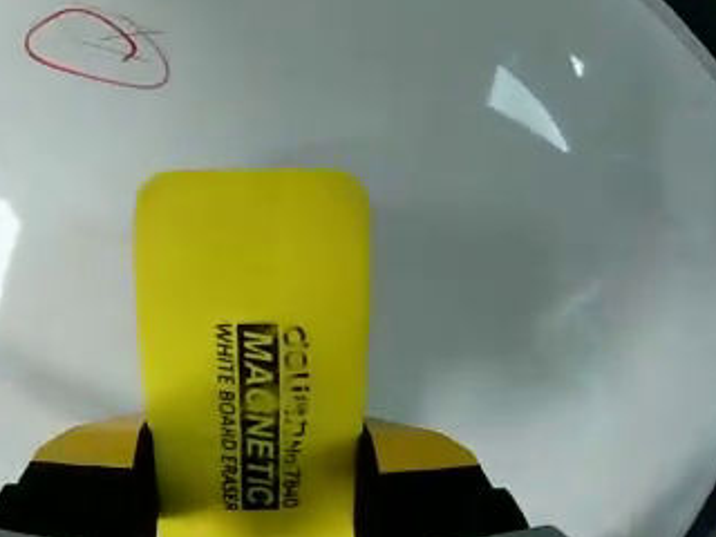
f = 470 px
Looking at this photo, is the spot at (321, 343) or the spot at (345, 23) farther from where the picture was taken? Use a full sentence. In terms of distance to the camera, between the spot at (321, 343) and the spot at (345, 23) the larger belongs to the spot at (345, 23).
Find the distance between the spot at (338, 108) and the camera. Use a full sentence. Measured from the camera, the spot at (338, 108) is 154 mm away.
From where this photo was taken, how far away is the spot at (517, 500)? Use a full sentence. The spot at (517, 500) sits 207 mm from the camera.
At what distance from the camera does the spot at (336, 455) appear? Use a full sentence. Relative to the camera, the spot at (336, 455) sits at a depth of 92 mm.
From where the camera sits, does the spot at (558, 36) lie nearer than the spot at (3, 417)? No
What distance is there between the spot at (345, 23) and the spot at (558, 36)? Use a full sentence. A straight line from the spot at (345, 23) to the spot at (558, 36) would be 99 mm long.
